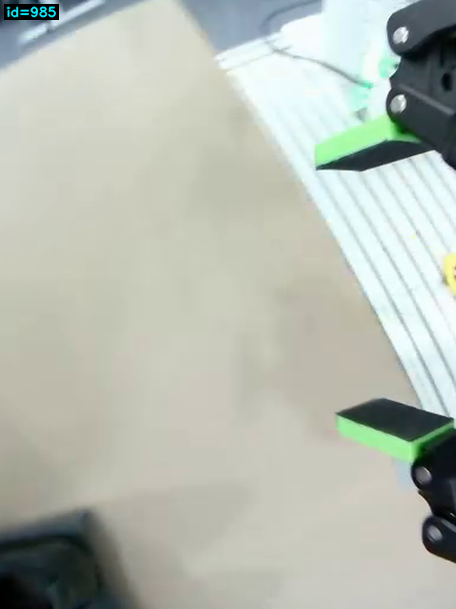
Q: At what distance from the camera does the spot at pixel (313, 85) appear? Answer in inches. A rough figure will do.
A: The camera is 26 in from the spot at pixel (313, 85).
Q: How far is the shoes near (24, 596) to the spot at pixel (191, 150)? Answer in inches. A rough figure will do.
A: Approximately 20 in.
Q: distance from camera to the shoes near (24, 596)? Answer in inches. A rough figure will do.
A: 11 in or so.
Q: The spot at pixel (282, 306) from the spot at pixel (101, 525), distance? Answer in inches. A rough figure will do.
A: Around 12 in.
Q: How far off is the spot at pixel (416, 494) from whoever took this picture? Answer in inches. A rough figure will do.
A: That's 15 in.
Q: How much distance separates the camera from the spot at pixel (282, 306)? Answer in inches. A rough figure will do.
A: Depth: 18 in.
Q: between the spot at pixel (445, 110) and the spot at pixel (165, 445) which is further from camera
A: It's the spot at pixel (165, 445).
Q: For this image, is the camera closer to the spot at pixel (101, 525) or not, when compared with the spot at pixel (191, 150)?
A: Yep.
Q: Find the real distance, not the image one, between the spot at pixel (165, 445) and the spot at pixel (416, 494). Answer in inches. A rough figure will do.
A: They're about 11 in apart.
